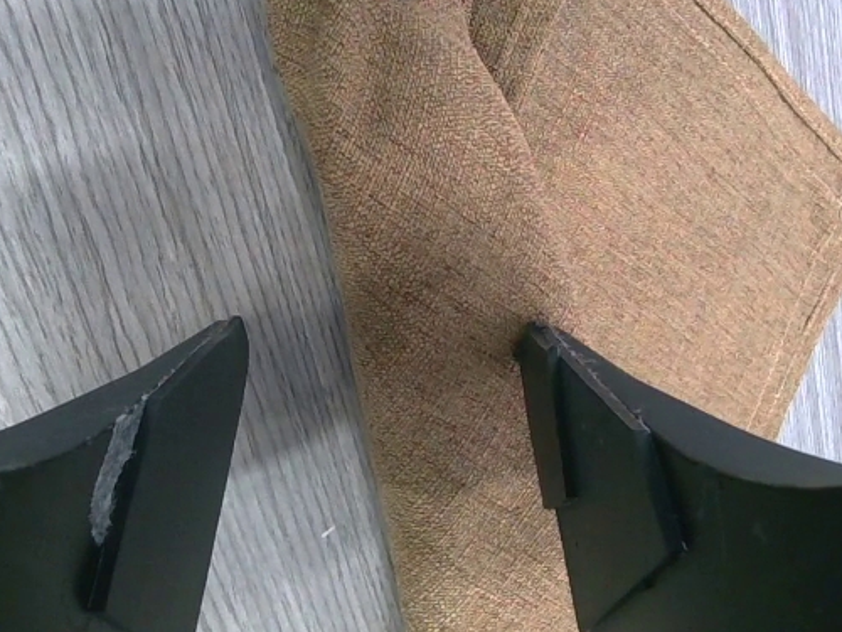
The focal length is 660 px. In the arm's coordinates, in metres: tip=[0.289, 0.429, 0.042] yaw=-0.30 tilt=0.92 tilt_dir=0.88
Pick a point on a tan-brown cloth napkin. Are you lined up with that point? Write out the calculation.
Tan-brown cloth napkin: at (558, 139)
Going straight down, the gripper lands at: (383, 342)
Gap right in the picture ≈ 0.062 m
Gap up in the picture ≈ 0.053 m
Picture right, in the arm's axes = (cos(yaw), sin(yaw)) = (cos(-0.30), sin(-0.30)) = (0.955, -0.296)
Picture up, in the arm's axes = (-sin(yaw), cos(yaw)) = (0.296, 0.955)
Move = gap right · picture right + gap up · picture up = 0.062 · (0.955, -0.296) + 0.053 · (0.296, 0.955) = (0.075, 0.032) m
Target = tip + move = (0.289, 0.429) + (0.075, 0.032) = (0.364, 0.461) m
Distance to move = √(0.075² + 0.032²) = 0.082 m
Lined up (within 0.02 m)? 0.082 ≥ 0.02, so no
